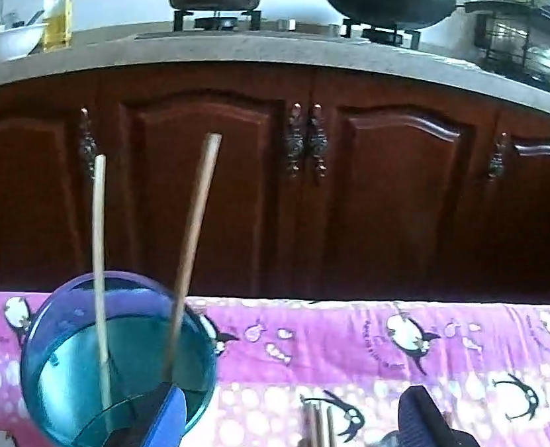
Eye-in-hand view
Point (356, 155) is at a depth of 77.6 centimeters.
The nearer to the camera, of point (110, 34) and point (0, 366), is point (0, 366).
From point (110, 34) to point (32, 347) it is 111.0 centimeters.
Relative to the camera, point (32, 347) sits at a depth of 20.5 centimeters.
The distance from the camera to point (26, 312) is 34.2 centimeters.
